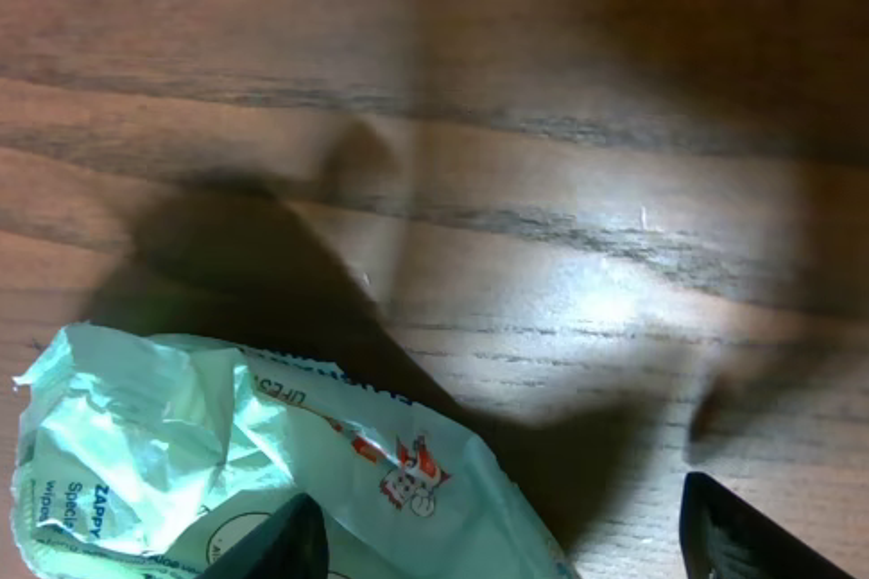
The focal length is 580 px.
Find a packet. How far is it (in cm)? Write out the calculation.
Pixel: (278, 468)
Endpoints: (16, 450), (553, 538)
Size in the image = sqrt((553 - 16)**2 + (538 - 450)**2) = 544 px
Physical size ~ 9.0 cm
Depth = focal length * physical size / size in the image = 580 * 9.0 / 544 = 9.6 cm
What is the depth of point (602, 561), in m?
0.126
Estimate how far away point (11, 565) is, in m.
0.232
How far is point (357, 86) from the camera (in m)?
0.074
